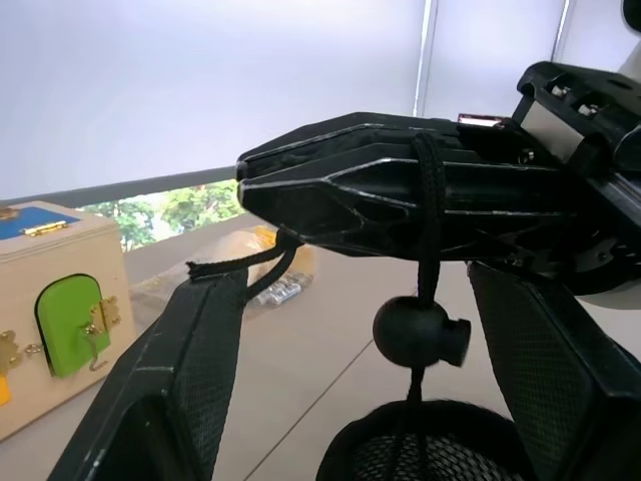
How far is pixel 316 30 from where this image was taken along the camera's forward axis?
84.6cm

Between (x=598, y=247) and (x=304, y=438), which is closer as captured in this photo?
(x=598, y=247)

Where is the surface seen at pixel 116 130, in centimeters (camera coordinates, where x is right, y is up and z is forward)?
(-31.2, 17.1, 59.8)

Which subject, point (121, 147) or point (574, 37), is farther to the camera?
point (574, 37)

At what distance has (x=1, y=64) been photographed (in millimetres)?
460

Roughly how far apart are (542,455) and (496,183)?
0.052m

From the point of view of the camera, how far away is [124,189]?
0.632 metres

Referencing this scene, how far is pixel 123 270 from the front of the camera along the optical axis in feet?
0.987

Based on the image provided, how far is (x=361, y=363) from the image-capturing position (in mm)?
338

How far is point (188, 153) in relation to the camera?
0.732 meters

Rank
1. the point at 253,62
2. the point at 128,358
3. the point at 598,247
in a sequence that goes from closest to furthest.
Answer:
the point at 128,358
the point at 598,247
the point at 253,62

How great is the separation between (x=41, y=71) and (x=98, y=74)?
7.3cm

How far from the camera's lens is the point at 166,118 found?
665 millimetres

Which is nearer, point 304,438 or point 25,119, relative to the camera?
point 304,438

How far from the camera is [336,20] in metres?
0.876

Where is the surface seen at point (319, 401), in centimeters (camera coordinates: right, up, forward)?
(-0.1, -12.0, 29.7)

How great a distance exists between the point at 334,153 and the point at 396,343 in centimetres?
4.7

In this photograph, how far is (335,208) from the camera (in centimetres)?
7.8

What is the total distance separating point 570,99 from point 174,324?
9.3 cm

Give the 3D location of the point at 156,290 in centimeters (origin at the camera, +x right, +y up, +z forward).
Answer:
(-16.1, -4.7, 38.5)

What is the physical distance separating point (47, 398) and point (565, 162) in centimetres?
32.5

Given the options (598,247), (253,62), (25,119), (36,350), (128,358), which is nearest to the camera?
(128,358)

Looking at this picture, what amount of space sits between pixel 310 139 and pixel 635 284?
0.291 feet
